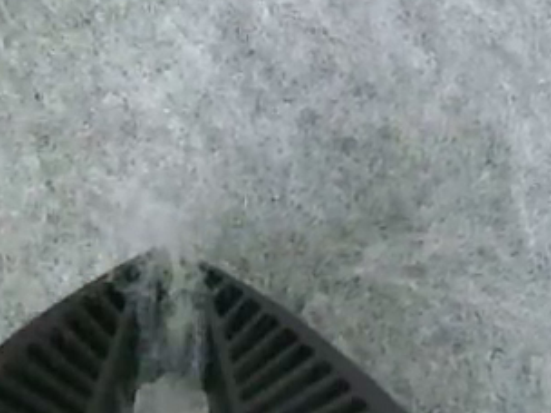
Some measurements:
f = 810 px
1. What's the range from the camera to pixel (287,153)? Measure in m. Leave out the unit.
0.179
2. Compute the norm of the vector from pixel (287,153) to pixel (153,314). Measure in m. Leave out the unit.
0.059
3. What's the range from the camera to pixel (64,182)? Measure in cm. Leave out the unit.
15.9
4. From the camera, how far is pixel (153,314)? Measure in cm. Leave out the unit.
13.4
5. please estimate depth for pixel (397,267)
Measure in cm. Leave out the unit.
18.4
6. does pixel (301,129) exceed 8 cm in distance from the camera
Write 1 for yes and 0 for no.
1
